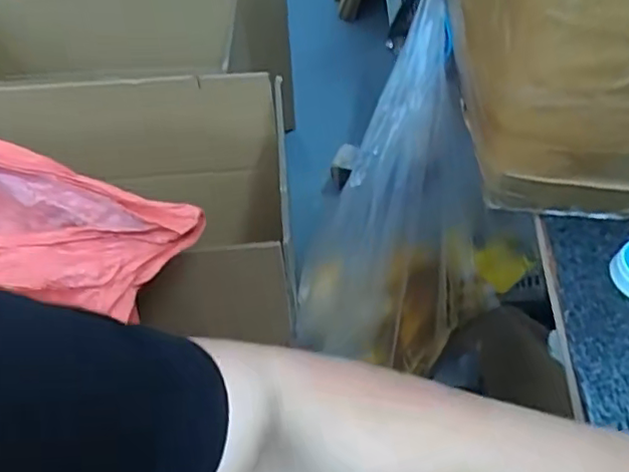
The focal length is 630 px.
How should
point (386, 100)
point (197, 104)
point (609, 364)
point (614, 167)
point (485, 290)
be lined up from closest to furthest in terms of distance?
point (609, 364) < point (614, 167) < point (386, 100) < point (485, 290) < point (197, 104)

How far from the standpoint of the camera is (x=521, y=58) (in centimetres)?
46.2

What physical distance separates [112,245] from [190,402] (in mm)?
255

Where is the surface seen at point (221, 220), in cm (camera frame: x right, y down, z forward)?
(-16.5, -2.8, 112.3)

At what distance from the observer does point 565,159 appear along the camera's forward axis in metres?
0.502

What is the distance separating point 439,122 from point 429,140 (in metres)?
0.022

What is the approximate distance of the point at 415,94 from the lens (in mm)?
630

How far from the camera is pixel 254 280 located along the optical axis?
681mm

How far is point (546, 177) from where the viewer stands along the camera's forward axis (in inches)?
20.40

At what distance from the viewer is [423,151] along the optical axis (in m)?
0.678

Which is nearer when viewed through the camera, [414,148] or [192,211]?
[192,211]

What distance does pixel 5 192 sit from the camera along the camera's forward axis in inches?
22.81

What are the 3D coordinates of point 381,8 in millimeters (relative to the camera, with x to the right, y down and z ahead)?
(214, -728, 1998)

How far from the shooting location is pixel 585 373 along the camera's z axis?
42.5 cm

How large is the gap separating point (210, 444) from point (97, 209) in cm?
30.4

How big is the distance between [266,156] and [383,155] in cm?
38.7

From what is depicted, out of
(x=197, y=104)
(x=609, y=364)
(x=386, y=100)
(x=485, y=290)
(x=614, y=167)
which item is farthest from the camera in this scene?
(x=197, y=104)

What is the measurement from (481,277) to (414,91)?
12.11 inches

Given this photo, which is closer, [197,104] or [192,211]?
[192,211]

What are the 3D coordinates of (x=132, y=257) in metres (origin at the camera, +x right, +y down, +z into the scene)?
(-0.152, 0.018, 0.526)

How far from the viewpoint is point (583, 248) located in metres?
0.504

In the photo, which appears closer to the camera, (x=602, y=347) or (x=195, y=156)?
(x=602, y=347)

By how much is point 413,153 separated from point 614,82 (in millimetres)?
262
